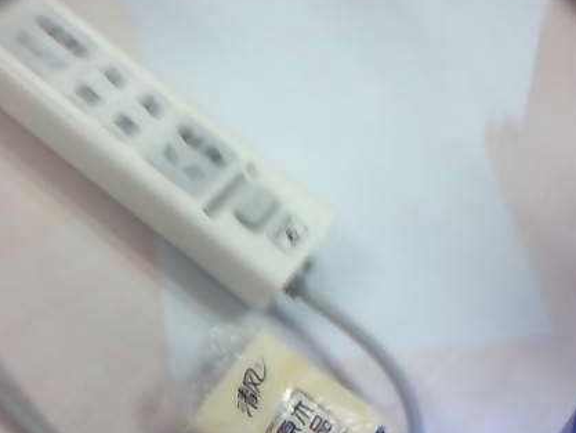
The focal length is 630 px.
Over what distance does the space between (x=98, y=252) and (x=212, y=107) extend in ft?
0.361

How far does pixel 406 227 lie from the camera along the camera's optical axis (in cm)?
35.5

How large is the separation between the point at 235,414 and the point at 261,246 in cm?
7.4

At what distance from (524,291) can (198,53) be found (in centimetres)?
23.3

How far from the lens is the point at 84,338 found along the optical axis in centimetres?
27.2

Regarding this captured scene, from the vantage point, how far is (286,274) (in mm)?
278

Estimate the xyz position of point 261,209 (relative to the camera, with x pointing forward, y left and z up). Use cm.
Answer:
(28.9, 1.2, 0.3)

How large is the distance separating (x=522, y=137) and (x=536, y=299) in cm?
11.8

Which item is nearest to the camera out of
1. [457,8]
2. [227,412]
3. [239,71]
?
[227,412]

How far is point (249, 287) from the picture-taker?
0.281 meters

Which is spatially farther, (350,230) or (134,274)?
(350,230)

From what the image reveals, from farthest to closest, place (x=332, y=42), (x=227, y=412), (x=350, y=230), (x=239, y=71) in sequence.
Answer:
1. (x=332, y=42)
2. (x=239, y=71)
3. (x=350, y=230)
4. (x=227, y=412)

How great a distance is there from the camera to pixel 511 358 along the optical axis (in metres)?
0.334

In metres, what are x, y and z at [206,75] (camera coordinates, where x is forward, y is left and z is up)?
(0.366, 0.047, 0.081)

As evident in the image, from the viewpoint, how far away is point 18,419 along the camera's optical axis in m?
0.248

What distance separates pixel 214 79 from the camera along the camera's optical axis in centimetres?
36.7

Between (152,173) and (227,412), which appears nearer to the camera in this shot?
(227,412)

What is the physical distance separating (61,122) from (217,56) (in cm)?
12.2

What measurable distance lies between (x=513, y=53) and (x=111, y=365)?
0.356 meters

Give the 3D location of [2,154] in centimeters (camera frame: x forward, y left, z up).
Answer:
(30.4, 13.8, 3.0)

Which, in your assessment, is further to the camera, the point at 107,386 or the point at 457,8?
the point at 457,8

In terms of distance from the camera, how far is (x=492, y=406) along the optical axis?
0.316 m

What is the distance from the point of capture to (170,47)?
36.9 centimetres
